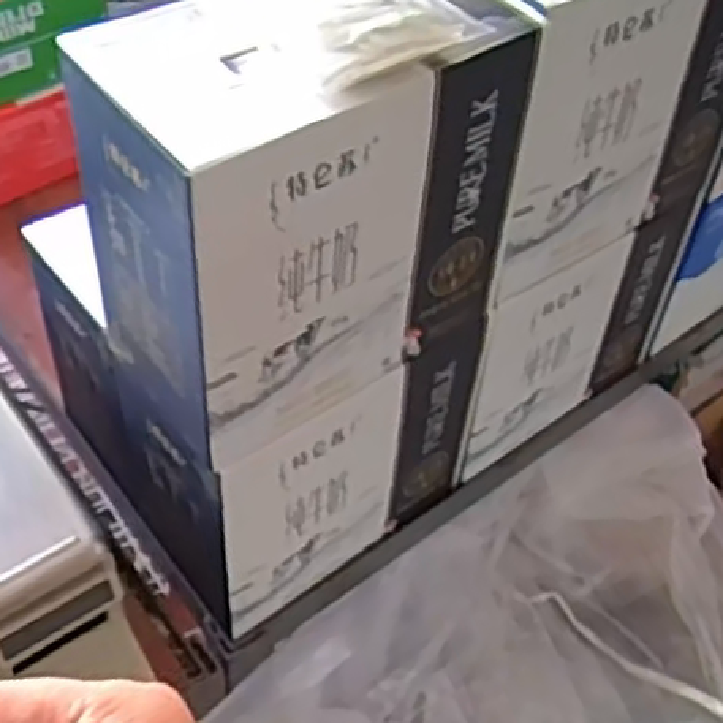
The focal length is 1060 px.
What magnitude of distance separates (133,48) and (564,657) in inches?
26.43

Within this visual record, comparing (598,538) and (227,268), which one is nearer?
(227,268)

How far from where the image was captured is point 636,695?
953 mm

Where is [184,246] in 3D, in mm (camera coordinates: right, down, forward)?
(-83, -54, 500)

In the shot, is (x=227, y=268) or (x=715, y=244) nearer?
(x=227, y=268)

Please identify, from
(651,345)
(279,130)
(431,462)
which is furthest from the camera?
(651,345)

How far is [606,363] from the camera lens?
891 mm

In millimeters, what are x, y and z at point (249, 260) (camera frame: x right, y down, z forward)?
(-55, -49, 516)

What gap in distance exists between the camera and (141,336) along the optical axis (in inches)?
24.07

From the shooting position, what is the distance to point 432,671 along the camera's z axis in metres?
0.89

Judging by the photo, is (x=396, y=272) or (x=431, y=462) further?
(x=431, y=462)

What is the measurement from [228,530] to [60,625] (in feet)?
0.38

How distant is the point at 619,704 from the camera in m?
0.96

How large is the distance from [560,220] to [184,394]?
265 millimetres

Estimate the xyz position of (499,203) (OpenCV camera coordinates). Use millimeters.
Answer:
(81, -93, 619)

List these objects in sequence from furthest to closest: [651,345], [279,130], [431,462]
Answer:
[651,345] > [431,462] > [279,130]

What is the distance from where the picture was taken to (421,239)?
596 mm

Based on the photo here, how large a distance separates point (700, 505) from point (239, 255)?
58.6cm

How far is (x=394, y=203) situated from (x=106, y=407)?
0.31 metres

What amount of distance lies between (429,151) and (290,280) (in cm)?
9.8

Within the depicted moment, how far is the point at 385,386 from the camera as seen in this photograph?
2.221 ft

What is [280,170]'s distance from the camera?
1.614ft

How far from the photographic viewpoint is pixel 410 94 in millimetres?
515
